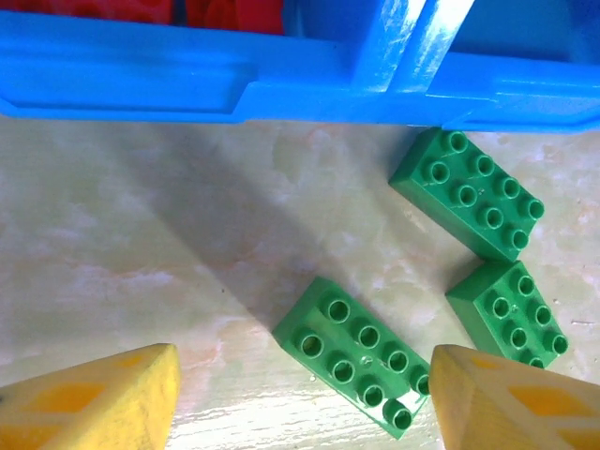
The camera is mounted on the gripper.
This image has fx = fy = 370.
Prompt: If the picture stays fixed, which way must the frame move to put the blue tray at x=459, y=65 in the centre, left or right?
Response: right

Prompt: If the blue tray at x=459, y=65 gets towed away from the middle of the image, which side goes last, right or left?
Response: left

